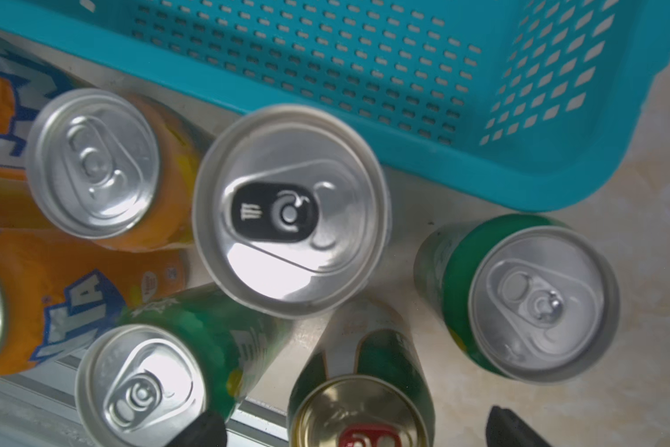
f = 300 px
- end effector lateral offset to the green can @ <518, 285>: 5.9cm to the right
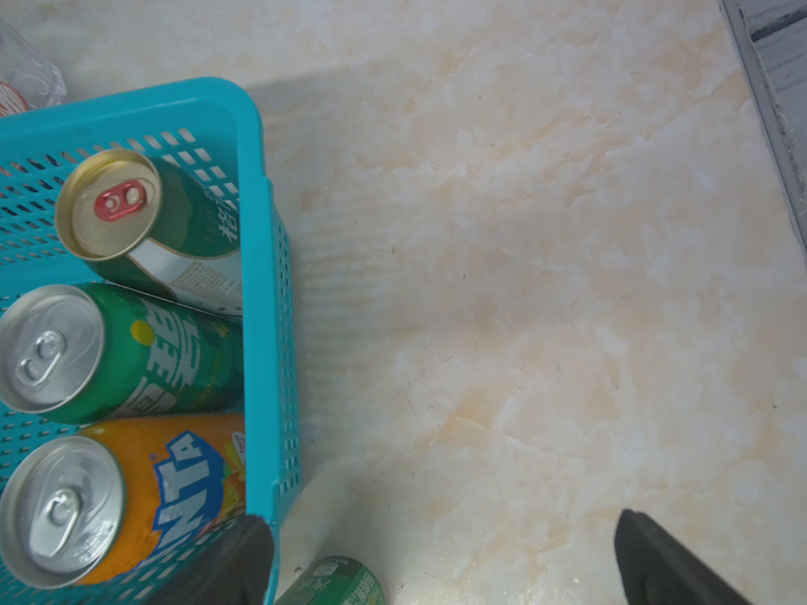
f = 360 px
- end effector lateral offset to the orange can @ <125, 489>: 13.3cm to the left
